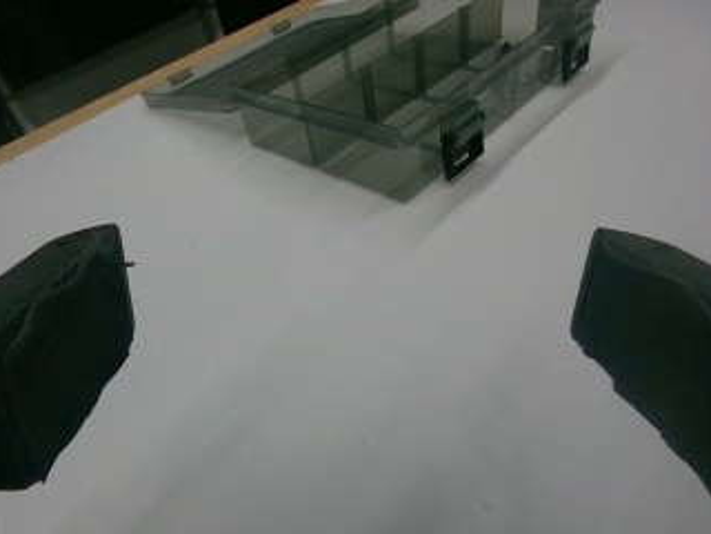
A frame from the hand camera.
Length of the straight line joining pixel (7, 499) and the box seen at (392, 90), in inches? ~11 inches
What's the distance between pixel (12, 343) and pixel (83, 452), in inches? ~5 inches
Checking: how far is the box seen at (392, 90) from my camera right now, in inches? ~12 inches
Could you check if pixel (7, 499) is closer to the camera than 13 inches? yes
closer to camera: pixel (107, 334) or pixel (83, 452)? pixel (107, 334)
